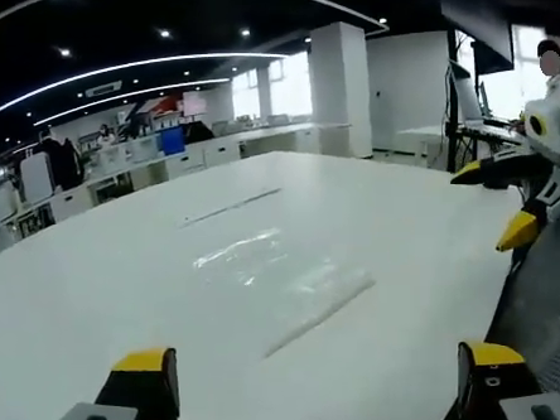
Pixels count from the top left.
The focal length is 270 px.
Identify the one closer to the camera: the point at <143, 153> or the point at <329, 221>. Reply in plain English.
It's the point at <329, 221>.
Estimate the camera's range to the point at <399, 92>. A rough figure will do. Reply in plain English.
It's roughly 4.1 meters from the lens.
Estimate depth: the point at <445, 326>. A rough figure will do. Reply in plain English.
0.2 meters or so.
How far is the point at <323, 303> from me, looking through this camera? A rough figure will do. Reply in plain English.
Roughly 0.3 meters from the viewpoint.
What is the distance between the camera and the point at <162, 140>? A rough figure will do. Reply in plain English.
It's about 2.5 meters away.
What depth would a depth sensor at the camera report for the point at <358, 97>? A rough figure will do. Reply in plain English.
4.1 meters.
Give an estimate of the distance between the point at <445, 326> and the point at <399, 92>. A rough figure will do. Reply in plain English.
4.9 meters or so.
